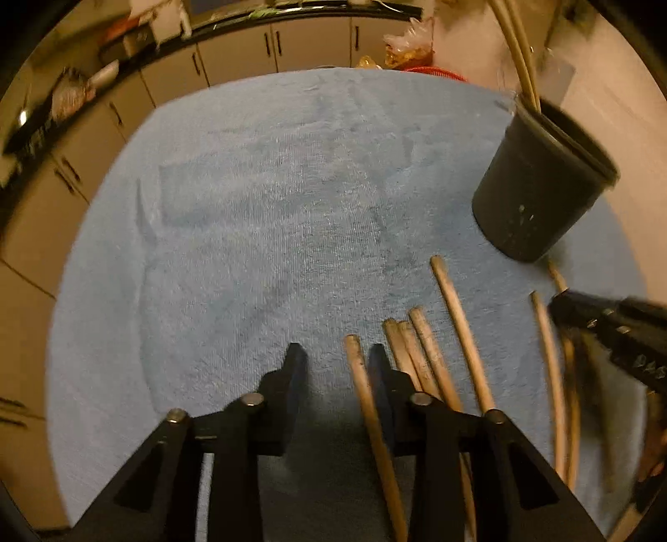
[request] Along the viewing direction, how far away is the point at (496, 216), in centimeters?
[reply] ~13.9 centimetres
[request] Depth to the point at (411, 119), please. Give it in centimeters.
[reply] ~21.9 centimetres
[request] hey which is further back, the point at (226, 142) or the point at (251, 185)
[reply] the point at (226, 142)
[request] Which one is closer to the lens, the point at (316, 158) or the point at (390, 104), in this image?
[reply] the point at (316, 158)
